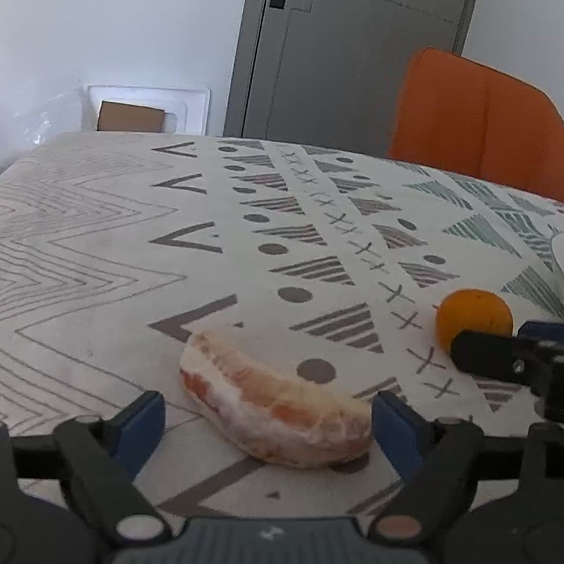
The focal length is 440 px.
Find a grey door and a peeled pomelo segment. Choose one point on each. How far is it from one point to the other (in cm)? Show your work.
Grey door: at (365, 11), depth ≈ 134.6 cm
Peeled pomelo segment: at (276, 408), depth ≈ 14.7 cm
Gap across the image ≈ 112.3 cm
Depth gap = 134.6 − 14.7 = 119.9 cm
Distance = √(gap across the image² + depth gap²) = √(112.3² + 119.9²) = 164.3 cm
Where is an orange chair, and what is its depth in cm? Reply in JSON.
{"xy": [483, 124], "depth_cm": 73.5}
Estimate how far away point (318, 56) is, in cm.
143.7
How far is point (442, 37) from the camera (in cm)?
143.1
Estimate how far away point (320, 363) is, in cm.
20.0
